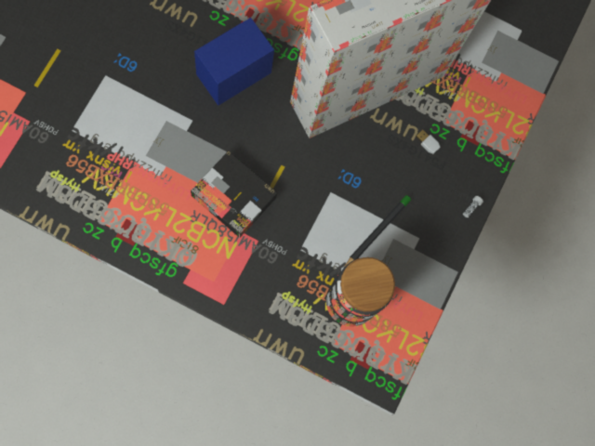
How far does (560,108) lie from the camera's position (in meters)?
2.03

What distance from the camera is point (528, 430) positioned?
186.2 centimetres

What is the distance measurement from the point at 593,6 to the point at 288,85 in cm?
119.6

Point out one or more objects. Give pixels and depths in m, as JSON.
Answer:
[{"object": "USB stick", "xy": [428, 141], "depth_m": 1.167}, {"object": "block", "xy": [234, 60], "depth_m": 1.100}]

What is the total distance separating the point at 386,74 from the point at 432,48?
0.202 feet

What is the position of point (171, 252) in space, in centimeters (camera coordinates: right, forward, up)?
(-15.7, 111.8, -3.6)

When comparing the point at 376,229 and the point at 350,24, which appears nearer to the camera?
the point at 350,24

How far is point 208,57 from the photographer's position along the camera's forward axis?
1098mm

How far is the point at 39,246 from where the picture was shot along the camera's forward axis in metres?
1.87

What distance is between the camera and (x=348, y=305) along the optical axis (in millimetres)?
993

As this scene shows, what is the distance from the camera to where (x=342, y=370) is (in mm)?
1102

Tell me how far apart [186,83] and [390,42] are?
1.066ft

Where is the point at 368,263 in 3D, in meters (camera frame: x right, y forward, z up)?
(0.078, 0.987, -0.044)

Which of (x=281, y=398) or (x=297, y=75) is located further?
(x=281, y=398)

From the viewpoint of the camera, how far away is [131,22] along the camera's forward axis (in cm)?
118.1

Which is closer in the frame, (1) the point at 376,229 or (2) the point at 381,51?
(2) the point at 381,51

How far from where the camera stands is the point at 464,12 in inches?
38.55

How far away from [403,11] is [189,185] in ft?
1.22
